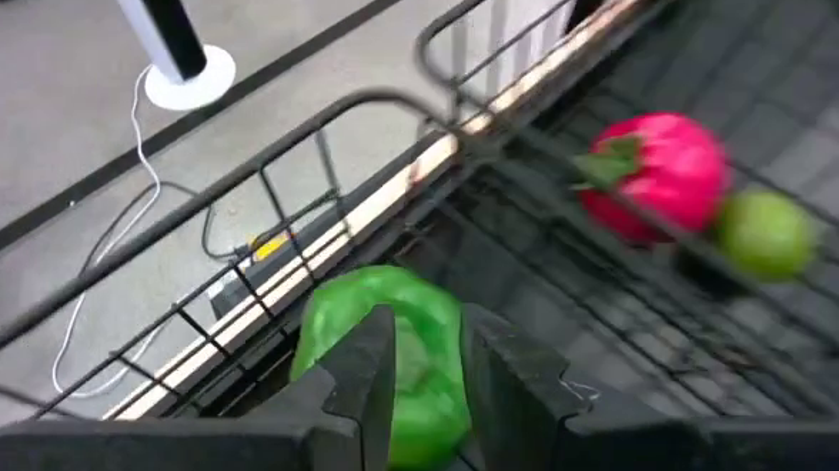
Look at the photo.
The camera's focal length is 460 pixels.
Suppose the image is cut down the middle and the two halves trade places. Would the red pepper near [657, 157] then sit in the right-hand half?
no

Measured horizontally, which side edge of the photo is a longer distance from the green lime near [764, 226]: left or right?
left

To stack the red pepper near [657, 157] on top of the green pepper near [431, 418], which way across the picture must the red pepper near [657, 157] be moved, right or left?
left

